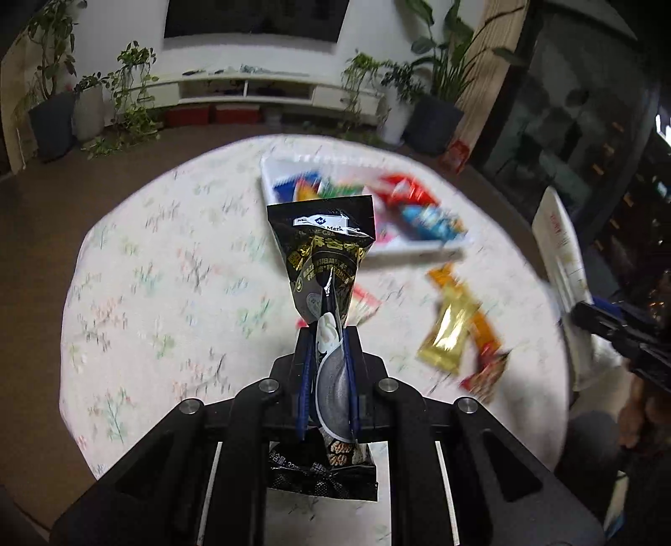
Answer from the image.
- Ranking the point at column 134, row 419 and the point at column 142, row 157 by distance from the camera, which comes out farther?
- The farther one is the point at column 142, row 157.
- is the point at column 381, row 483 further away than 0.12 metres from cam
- Yes.
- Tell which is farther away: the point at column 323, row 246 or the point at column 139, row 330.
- That's the point at column 139, row 330.
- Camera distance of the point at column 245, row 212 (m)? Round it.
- The depth is 0.33 metres.
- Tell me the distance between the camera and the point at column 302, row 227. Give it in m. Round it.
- 0.13 metres from the camera.
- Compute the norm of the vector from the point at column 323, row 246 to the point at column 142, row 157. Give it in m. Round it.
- About 1.85 metres, straight-line.
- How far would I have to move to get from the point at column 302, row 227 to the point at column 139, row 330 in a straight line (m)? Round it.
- Just about 0.20 metres.
